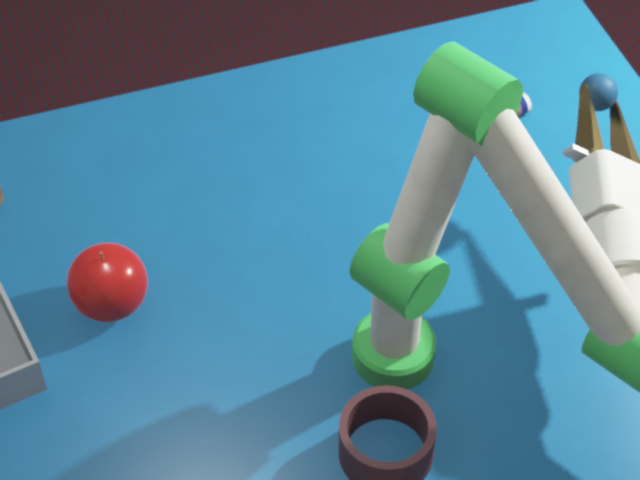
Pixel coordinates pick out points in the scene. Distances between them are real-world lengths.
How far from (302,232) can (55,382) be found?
12.43 inches

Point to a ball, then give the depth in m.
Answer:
(601,90), 1.298 m

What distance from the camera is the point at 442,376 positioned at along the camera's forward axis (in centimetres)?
128.0

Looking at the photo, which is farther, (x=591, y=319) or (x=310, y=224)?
(x=310, y=224)

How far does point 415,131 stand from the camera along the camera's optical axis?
1504mm

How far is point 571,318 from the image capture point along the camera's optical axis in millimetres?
1327

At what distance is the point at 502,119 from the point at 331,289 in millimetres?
348

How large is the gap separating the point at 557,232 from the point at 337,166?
414 millimetres

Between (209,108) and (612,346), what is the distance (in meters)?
0.61

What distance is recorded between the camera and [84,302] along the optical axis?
127.8 centimetres

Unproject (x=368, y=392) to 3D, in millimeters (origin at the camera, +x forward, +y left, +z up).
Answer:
(1210, -46, -145)

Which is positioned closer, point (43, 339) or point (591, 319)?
point (591, 319)

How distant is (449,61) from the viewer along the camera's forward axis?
1.07m

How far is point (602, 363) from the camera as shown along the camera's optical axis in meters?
1.17

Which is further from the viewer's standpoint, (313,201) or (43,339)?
(313,201)

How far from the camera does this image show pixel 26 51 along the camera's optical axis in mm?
2503

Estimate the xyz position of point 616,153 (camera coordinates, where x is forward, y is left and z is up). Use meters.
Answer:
(1.297, -0.303, 0.088)

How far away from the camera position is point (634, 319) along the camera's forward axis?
1.14 m
